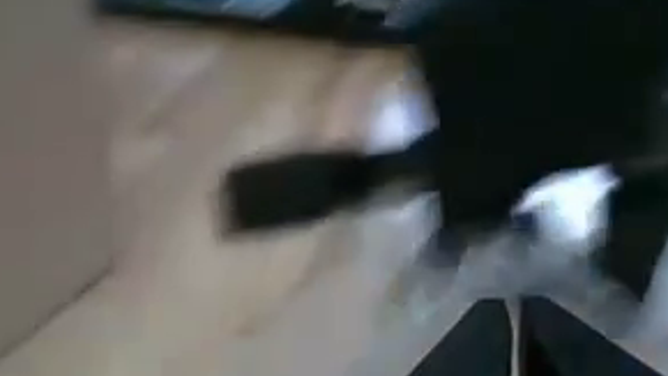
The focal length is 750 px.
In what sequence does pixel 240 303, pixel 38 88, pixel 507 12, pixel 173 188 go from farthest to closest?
1. pixel 173 188
2. pixel 240 303
3. pixel 38 88
4. pixel 507 12

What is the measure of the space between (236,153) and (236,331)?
18.4 cm

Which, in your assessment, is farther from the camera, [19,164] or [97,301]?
[97,301]

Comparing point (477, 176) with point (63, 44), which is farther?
point (63, 44)

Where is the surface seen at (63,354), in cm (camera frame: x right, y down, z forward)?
(-11.3, 7.1, 33.6)

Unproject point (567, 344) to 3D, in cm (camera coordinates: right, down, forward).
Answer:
(2.8, 1.9, 8.5)

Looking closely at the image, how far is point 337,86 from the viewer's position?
0.627 metres

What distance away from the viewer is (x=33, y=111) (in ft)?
0.994

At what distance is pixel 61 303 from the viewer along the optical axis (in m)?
0.353

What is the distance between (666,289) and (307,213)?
266mm

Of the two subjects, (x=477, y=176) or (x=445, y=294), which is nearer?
(x=477, y=176)

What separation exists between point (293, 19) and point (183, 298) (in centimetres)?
38.9

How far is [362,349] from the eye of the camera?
0.339 meters

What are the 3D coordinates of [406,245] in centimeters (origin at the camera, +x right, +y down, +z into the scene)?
(4.2, 3.2, 41.7)

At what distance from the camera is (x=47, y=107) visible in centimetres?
30.9

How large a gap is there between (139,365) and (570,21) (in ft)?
0.792

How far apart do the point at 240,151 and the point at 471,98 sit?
35.4cm

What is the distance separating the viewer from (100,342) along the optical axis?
34.3 centimetres

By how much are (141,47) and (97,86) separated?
0.370 m

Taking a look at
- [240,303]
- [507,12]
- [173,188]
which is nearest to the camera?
[507,12]

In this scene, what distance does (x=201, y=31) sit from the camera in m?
0.738

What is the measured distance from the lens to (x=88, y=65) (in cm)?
32.3

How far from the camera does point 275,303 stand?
1.210 ft
